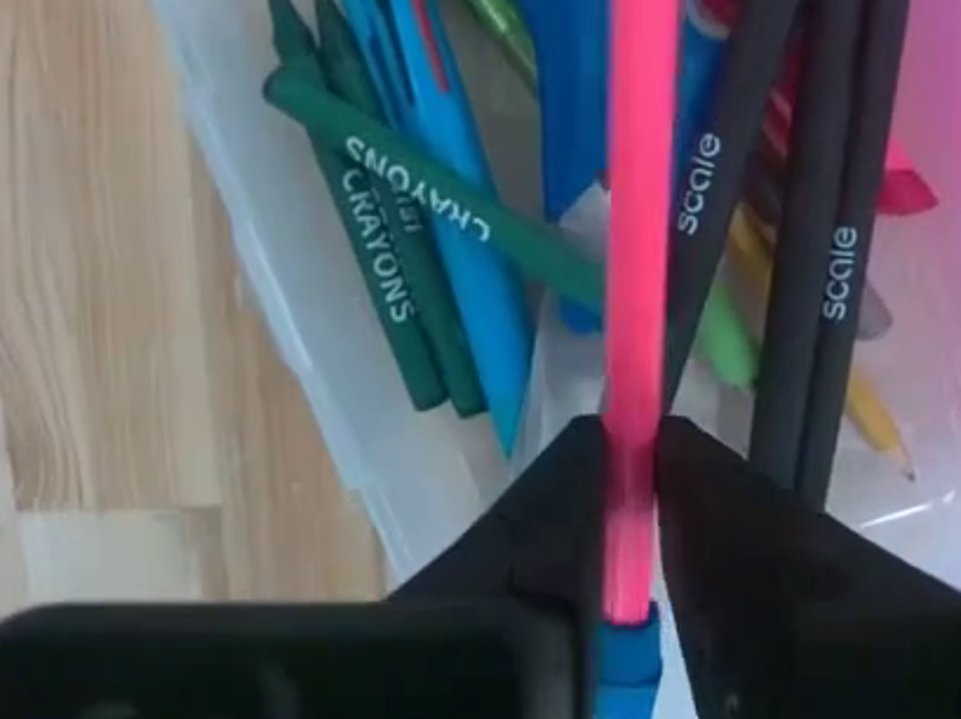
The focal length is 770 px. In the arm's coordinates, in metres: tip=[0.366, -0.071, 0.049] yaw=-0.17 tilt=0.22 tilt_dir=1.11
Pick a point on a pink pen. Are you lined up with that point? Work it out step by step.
Pink pen: at (630, 391)
Where the gripper would land: (597, 379)
Offset right in the image ≈ -0.003 m
Offset up in the image ≈ 0.012 m
Image right, in the arm's axes = (cos(yaw), sin(yaw)) = (cos(-0.17), sin(-0.17)) = (0.986, -0.169)
Image up, in the arm's axes = (-sin(yaw), cos(yaw)) = (0.169, 0.986)
Move = offset right · image right + offset up · image up = -0.003 · (0.986, -0.169) + 0.012 · (0.169, 0.986) = (-0.001, 0.012) m
Target = tip + move = (0.366, -0.071) + (-0.001, 0.012) = (0.365, -0.059) m
Distance to move = √((-0.001)² + 0.012²) = 0.012 m
Lined up (within 0.02 m)? 0.012 < 0.02, so yes
